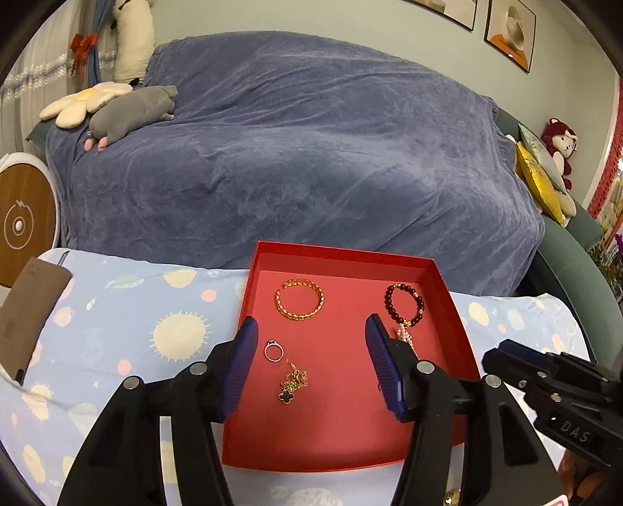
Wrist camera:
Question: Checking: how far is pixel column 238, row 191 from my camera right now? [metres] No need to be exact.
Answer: roughly 0.64 metres

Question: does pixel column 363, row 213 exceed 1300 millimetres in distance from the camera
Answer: nope

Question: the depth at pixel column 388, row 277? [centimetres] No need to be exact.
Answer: roughly 33 centimetres

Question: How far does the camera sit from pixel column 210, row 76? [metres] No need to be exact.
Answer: roughly 0.84 metres

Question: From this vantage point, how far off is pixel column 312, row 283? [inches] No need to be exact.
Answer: roughly 12 inches

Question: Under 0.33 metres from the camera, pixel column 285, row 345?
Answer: yep

